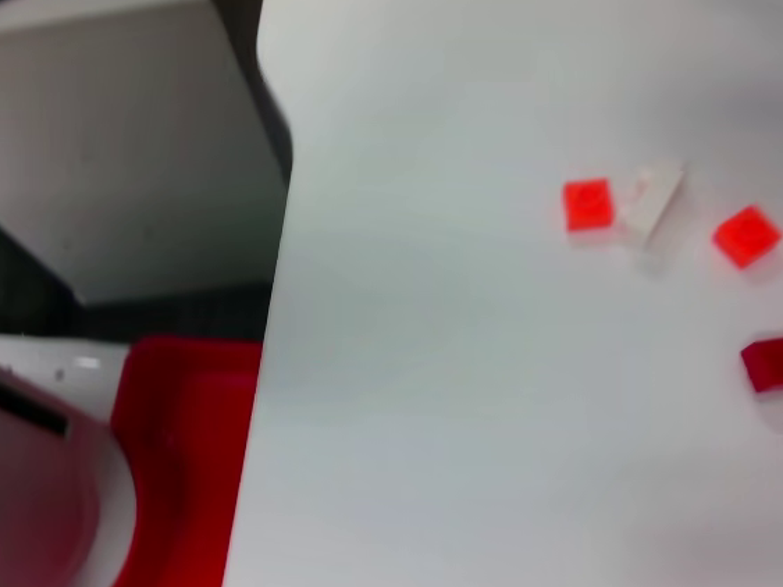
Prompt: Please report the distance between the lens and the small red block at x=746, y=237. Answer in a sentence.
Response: The camera's distance to the small red block at x=746, y=237 comes out to 29.3 centimetres.

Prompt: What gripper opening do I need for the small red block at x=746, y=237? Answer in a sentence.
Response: To fit around the small red block at x=746, y=237, the fingers should spread 1.8 centimetres.

